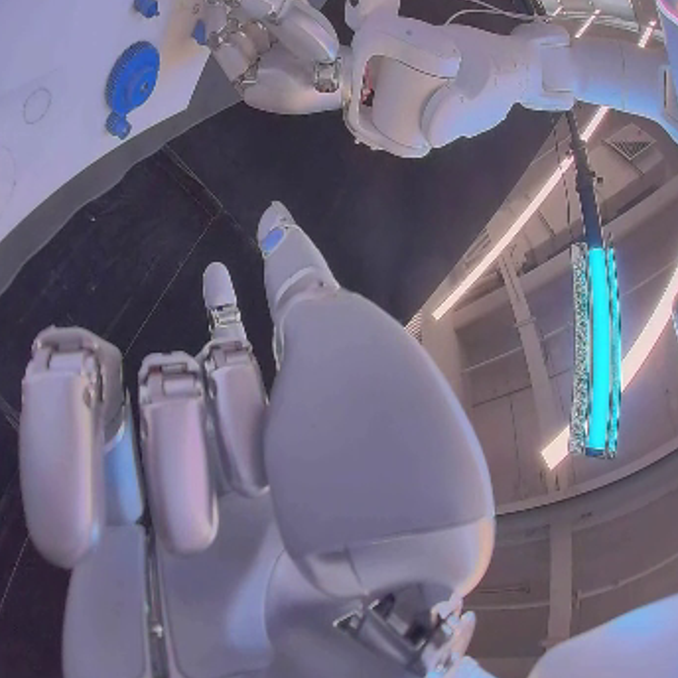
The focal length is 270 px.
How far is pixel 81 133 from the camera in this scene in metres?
0.13

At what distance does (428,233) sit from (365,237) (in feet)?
1.02

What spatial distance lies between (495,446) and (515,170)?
6.789 ft

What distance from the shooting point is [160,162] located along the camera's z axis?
0.61 meters

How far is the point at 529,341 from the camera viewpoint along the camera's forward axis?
208.0cm

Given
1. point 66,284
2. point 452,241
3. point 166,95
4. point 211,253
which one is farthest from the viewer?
point 452,241

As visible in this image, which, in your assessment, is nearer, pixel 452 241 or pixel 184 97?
pixel 184 97

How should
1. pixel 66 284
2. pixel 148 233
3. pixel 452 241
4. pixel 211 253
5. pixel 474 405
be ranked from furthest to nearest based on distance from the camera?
1. pixel 474 405
2. pixel 452 241
3. pixel 211 253
4. pixel 148 233
5. pixel 66 284

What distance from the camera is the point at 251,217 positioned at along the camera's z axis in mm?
888

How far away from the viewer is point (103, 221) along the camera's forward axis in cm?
49.1

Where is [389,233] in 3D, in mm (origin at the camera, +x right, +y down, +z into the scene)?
(225, -363, 1123)

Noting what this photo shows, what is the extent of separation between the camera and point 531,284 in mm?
2573

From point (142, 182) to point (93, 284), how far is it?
27.8cm

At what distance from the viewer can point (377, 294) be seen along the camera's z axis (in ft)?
4.21

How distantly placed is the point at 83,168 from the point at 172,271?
59.2cm

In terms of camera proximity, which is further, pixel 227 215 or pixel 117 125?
pixel 227 215

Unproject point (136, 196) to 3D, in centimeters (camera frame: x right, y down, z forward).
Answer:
(-56.2, -32.7, 56.5)

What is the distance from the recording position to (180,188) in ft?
2.23

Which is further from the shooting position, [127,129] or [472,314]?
[472,314]

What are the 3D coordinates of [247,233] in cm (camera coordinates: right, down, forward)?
(-32.2, -30.4, 88.4)

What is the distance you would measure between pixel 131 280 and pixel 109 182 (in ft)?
1.55

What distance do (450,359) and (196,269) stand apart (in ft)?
8.25

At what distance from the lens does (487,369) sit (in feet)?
8.79
